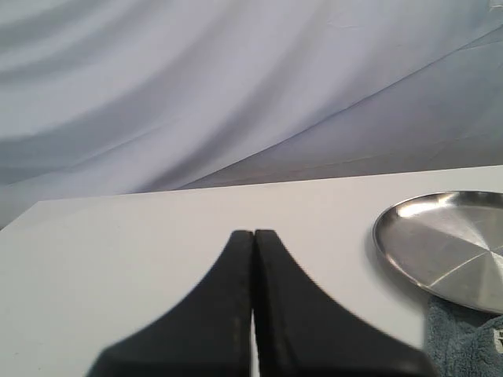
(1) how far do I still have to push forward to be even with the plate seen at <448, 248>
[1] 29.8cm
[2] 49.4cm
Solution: 1
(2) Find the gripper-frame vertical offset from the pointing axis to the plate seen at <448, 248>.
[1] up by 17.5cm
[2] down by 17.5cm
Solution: 2
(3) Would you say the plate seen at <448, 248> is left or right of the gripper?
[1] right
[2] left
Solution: 1
